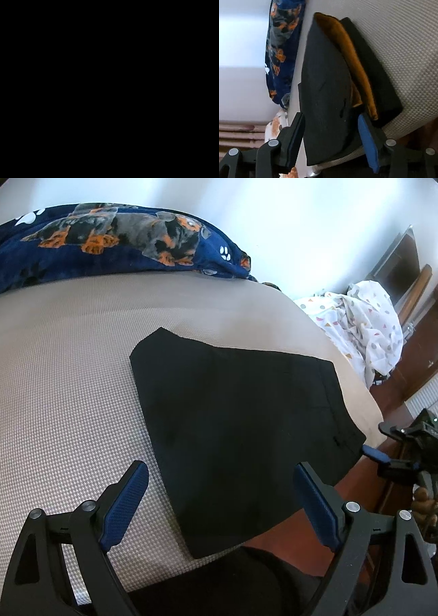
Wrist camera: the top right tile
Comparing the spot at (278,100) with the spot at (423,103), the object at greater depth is the spot at (278,100).
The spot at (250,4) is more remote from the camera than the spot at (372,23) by 37.3 cm.
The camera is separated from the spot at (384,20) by 14.8 cm.
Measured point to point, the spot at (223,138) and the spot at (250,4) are 126.6 cm apart.
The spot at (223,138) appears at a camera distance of 106.2 cm.
